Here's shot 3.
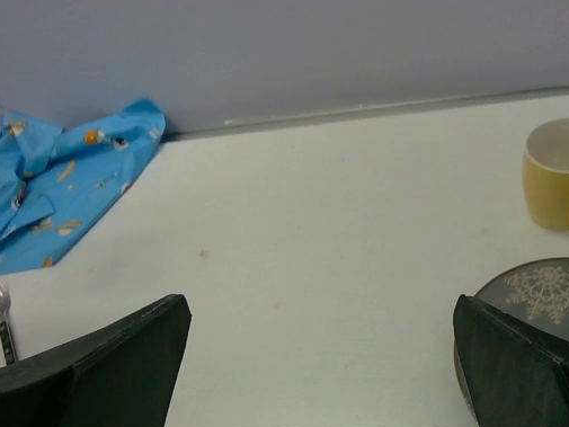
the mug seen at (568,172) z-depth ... 40.7 centimetres
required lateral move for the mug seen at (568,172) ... Right
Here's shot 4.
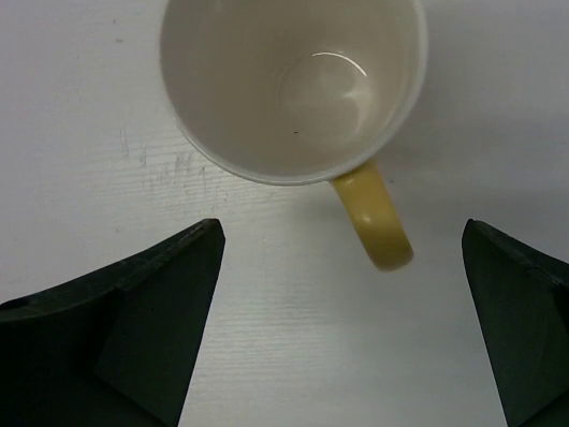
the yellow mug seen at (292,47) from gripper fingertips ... 9.2 centimetres
